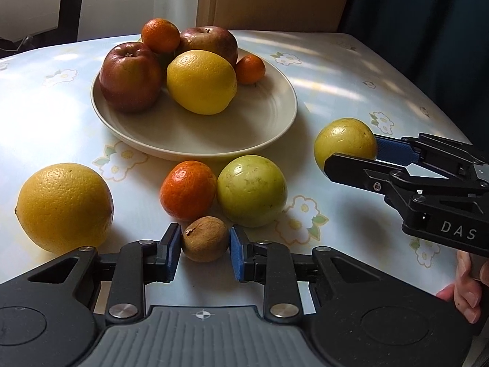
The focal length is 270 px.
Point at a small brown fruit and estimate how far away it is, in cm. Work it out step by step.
Pixel: (205, 238)
Edges: (205, 216), (205, 262)
Span in pixels = 262 - 216 = 46 px
True span ≈ 2.5 cm
Distance from the camera = focal length · true span / span in pixels = 270 · 2.5 / 46 = 14.7 cm
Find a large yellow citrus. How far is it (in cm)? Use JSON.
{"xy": [201, 82], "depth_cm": 21.3}
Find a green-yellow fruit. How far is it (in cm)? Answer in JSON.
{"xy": [348, 136], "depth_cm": 16.0}
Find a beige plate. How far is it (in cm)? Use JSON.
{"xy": [260, 113], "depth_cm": 26.2}
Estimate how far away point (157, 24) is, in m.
0.228
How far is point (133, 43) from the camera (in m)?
0.222
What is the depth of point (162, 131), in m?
0.233
